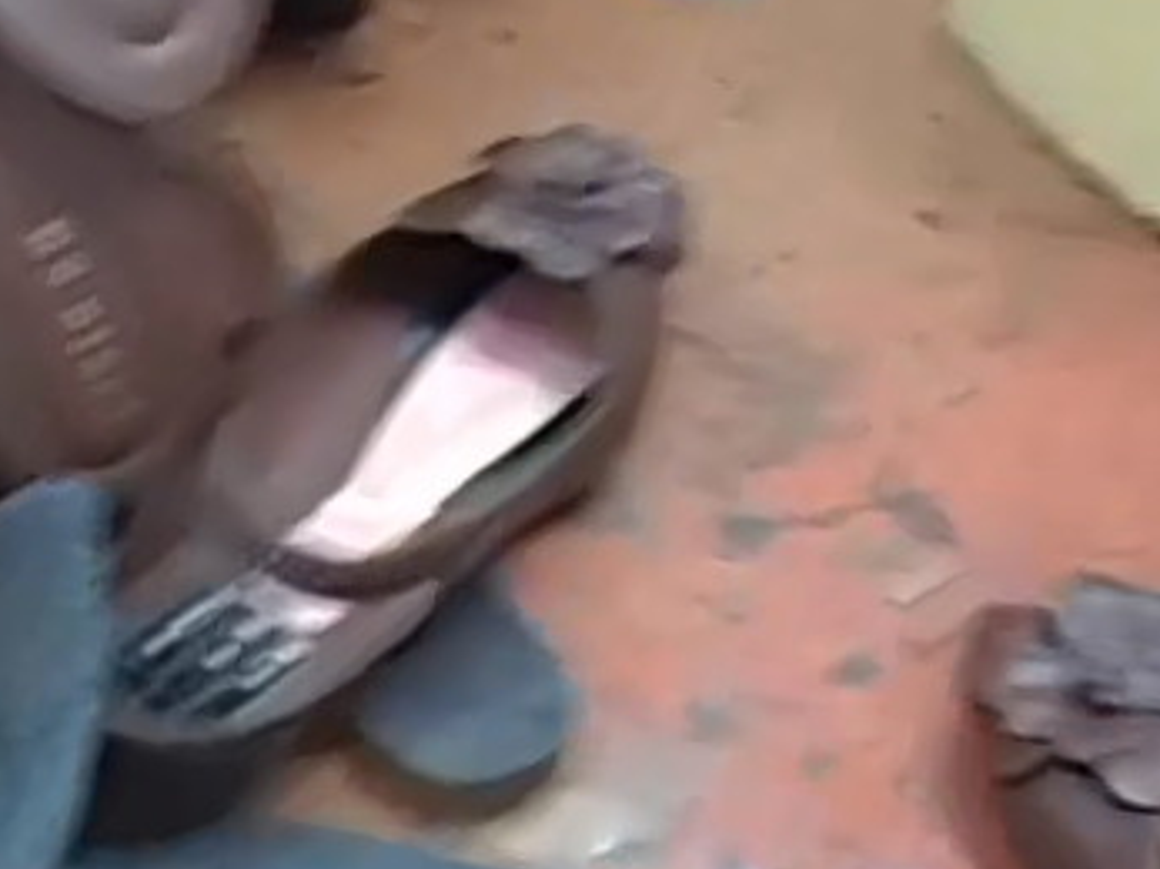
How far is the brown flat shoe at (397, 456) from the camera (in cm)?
50.5
